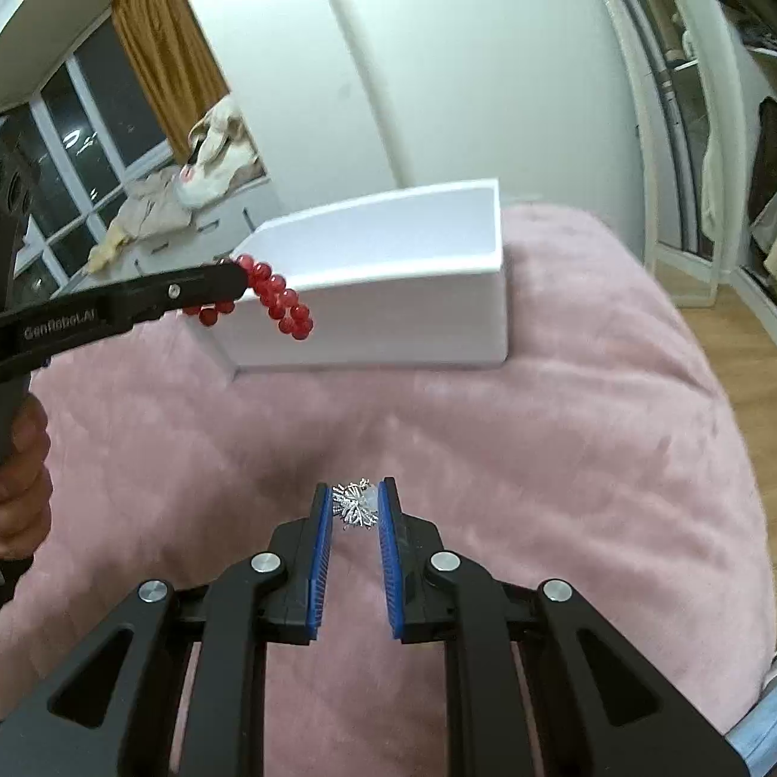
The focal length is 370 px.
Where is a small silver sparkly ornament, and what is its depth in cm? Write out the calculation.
Pixel: (353, 505)
Opposite edges: (354, 482), (355, 527)
Apparent size = √((355 − 354)² + (527 − 482)²) = 45 px
Actual size ≈ 1.8 cm
Depth = focal length × actual size / apparent size = 370 × 1.8 / 45 = 14.8 cm
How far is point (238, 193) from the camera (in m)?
1.357
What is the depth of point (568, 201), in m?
0.976
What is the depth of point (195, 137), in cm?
125.7
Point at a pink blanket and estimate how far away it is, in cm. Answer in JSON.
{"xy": [536, 478], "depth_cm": 19.7}
